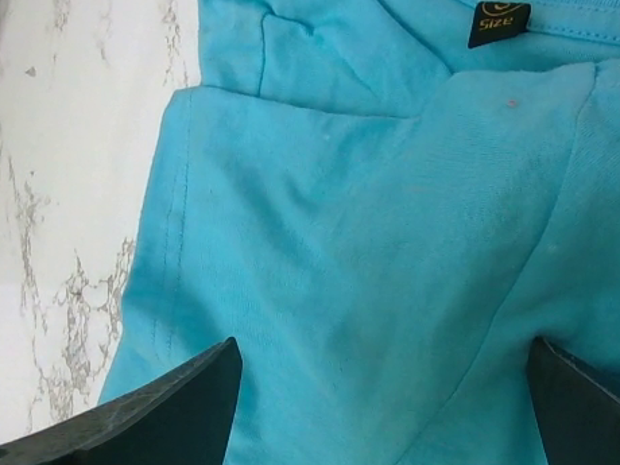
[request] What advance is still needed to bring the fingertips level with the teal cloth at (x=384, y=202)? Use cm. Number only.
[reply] 4.2
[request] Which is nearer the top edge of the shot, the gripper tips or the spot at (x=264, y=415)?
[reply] the gripper tips
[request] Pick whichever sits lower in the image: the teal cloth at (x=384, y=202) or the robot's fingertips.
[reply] the robot's fingertips
